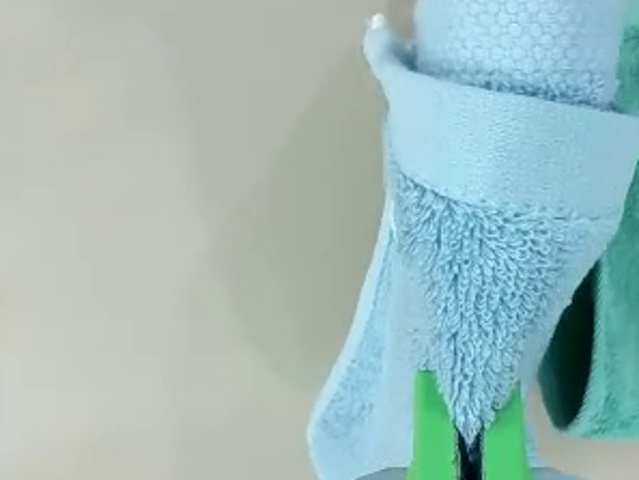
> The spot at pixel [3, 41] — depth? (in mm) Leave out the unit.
320
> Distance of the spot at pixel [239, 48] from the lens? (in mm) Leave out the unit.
302
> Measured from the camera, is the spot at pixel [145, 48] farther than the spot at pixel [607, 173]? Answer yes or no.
Yes
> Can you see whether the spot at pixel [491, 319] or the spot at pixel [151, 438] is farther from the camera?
spot at pixel [151, 438]
